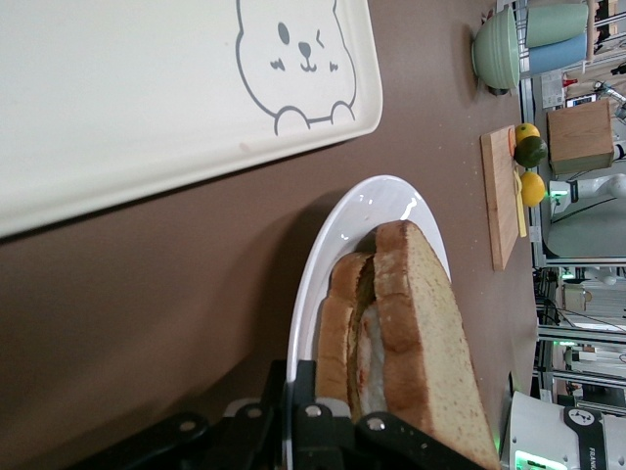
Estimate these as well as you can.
Query: Check: point x=280, y=190 nearer than 50 cm to camera?
Result: yes
Query: Tell me how far into the scene point x=116, y=272 sits, measured from the camera. I need it in centimetres. Round it.
Result: 12 cm
Query: How far away does point x=320, y=371 sit from the point where this was shot? I need it in centimetres. Round it.
Result: 18 cm
Query: Report the depth value at point x=334, y=20. I need it in centimetres. Round it.
Result: 24 cm
Query: Could you estimate how far point x=440, y=409 is from the camera? I need it in centimetres. Round it.
Result: 15 cm
Query: Which one's nearer, point x=240, y=188 or point x=533, y=65?
Result: point x=240, y=188
